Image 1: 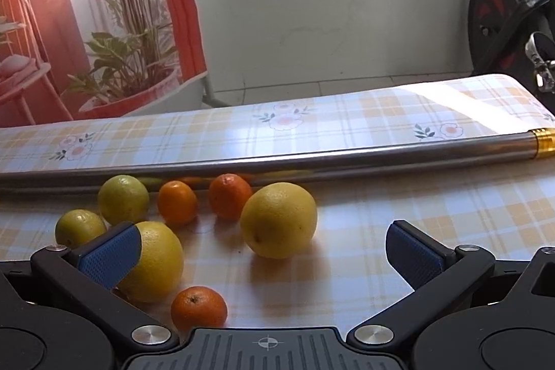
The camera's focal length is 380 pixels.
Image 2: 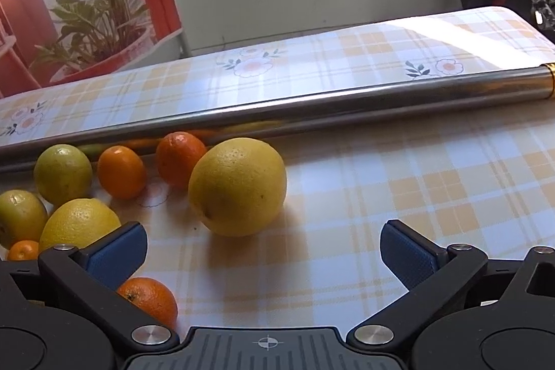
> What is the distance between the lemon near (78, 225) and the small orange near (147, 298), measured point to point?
Around 58 mm
